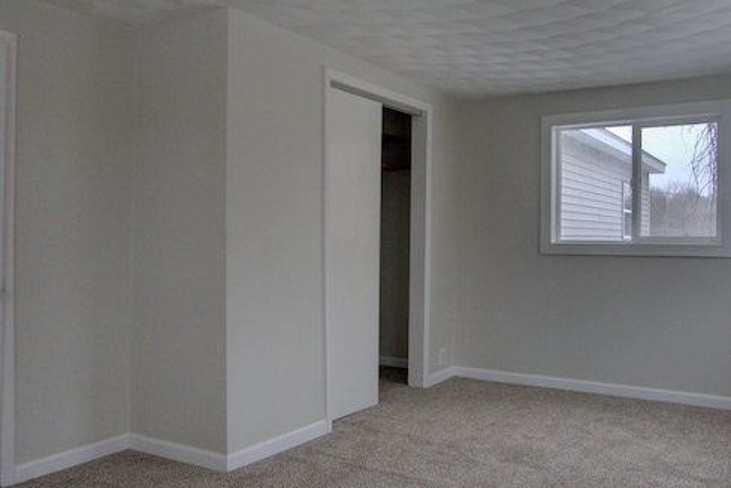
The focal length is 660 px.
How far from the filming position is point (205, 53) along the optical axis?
11.0ft

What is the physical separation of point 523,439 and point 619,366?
1.39 metres

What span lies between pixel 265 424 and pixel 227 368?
418 mm

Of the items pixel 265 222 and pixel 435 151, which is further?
pixel 435 151

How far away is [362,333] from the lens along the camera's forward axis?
4.50 m

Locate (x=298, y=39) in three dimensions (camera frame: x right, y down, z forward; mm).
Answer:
(-371, -1131, 3673)

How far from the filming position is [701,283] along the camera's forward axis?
4.38 m

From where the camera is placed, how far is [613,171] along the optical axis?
15.9 ft

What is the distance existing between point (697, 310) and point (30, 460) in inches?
160

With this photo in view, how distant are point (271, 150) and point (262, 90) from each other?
1.02ft

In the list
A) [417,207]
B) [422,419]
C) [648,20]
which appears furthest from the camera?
[417,207]

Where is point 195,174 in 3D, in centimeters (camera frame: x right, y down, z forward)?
(-86, -35, 339)

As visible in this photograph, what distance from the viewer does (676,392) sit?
14.7ft

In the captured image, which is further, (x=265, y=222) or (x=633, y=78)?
(x=633, y=78)

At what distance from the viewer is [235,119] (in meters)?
3.31

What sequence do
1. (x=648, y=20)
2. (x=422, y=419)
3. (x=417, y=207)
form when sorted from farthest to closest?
1. (x=417, y=207)
2. (x=422, y=419)
3. (x=648, y=20)

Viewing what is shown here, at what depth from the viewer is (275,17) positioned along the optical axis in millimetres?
3382

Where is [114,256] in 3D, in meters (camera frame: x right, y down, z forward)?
(-1.33, 0.07, 3.57)

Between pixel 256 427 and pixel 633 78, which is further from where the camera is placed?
pixel 633 78

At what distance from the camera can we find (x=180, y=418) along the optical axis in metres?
3.44

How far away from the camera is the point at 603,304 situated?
476cm

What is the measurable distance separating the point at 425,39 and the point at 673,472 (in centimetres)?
261

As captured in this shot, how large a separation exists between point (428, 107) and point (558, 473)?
2820 mm
